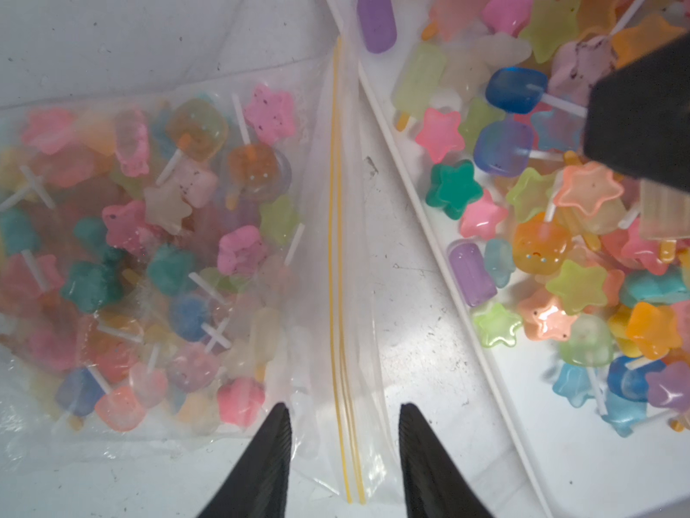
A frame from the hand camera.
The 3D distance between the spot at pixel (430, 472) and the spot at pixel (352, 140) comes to 12.2 cm.
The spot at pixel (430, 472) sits 6.7 cm from the camera.
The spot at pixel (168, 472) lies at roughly 16.8 cm from the camera.
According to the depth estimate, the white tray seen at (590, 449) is 14.6 cm from the camera.
